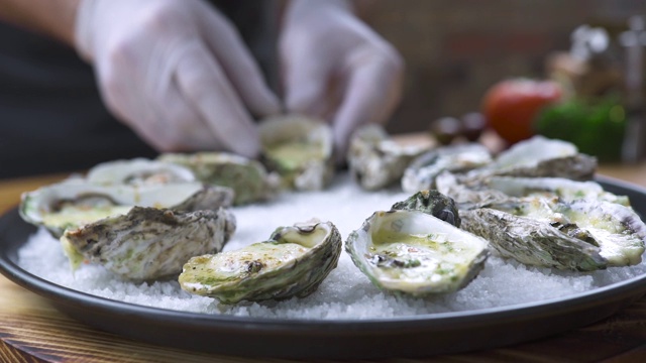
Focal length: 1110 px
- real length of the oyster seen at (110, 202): 4.5 inches.
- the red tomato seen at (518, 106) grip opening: 2.6 inches.
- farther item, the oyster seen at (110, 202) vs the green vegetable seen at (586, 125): The green vegetable.
